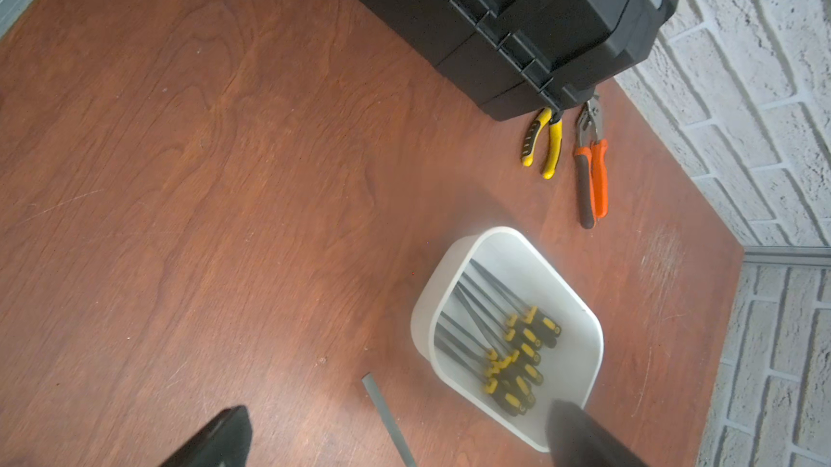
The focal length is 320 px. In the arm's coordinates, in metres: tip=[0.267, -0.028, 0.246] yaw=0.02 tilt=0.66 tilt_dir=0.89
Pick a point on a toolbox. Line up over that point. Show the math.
Toolbox: pixel (529, 16)
Going straight down, the gripper lands at: (288, 294)
Error right in the image ≈ 0.167 m
Error up in the image ≈ 0.219 m
Image right, in the arm's axes = (cos(yaw), sin(yaw)) = (cos(0.02), sin(0.02)) = (1.000, 0.020)
Image up, in the arm's axes = (-sin(yaw), cos(yaw)) = (-0.020, 1.000)
Move = error right × image right + error up × image up = 0.167 × (1.000, 0.020) + 0.219 × (-0.020, 1.000) = (0.163, 0.222) m
Target = tip + move = (0.267, -0.028) + (0.163, 0.222) = (0.430, 0.194) m
Distance to move = √(0.163² + 0.222²) = 0.275 m
Lined up before the move (within 0.02 m)? 0.275 ≥ 0.02, so no
